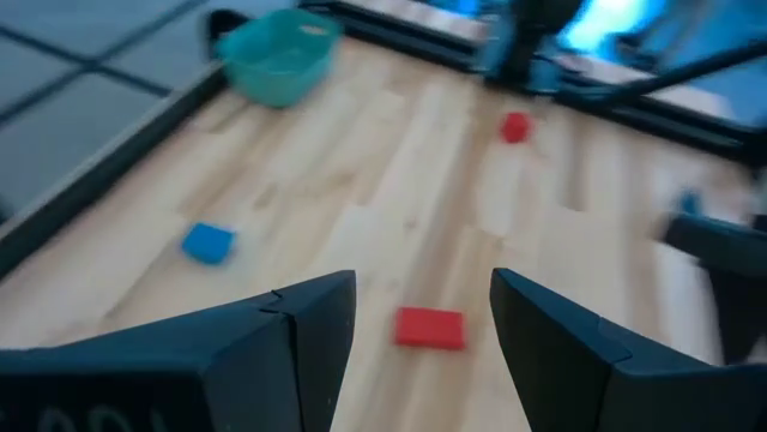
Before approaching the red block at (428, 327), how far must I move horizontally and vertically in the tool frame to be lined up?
right 0.025 m / down 0.150 m
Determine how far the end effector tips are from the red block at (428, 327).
0.246 m
